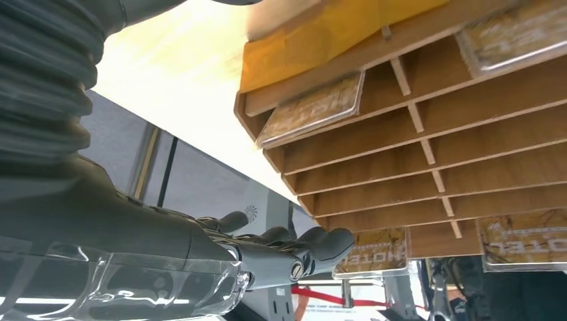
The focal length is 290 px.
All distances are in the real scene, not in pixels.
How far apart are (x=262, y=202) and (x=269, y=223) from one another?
4.06 inches

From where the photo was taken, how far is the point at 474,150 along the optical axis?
0.546ft

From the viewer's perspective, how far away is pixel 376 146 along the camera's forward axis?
17.9cm

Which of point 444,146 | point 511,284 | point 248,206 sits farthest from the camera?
point 248,206

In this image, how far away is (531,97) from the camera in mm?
141

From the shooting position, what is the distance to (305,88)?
0.545ft

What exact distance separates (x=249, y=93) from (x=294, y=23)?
5.8cm

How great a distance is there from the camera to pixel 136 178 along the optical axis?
930mm

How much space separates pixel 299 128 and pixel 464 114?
0.09 meters

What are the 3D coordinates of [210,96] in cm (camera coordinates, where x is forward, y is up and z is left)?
(27.3, 6.4, 6.9)

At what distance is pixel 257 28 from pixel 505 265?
0.719 ft

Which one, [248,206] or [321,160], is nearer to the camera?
[321,160]

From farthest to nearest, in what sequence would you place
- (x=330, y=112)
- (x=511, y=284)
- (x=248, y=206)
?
(x=248, y=206)
(x=511, y=284)
(x=330, y=112)

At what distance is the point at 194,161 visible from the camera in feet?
6.20

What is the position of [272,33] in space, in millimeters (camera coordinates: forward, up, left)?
(208, 95, 7)

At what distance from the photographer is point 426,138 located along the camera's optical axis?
0.539 feet

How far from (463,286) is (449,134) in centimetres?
194.7

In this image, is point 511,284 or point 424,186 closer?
point 424,186

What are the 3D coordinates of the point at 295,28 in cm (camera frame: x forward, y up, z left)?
(19.4, 9.2, -0.8)

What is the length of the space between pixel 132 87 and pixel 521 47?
0.28 metres

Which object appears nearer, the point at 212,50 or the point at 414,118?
the point at 414,118

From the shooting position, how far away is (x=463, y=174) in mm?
187

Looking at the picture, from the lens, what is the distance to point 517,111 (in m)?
0.14
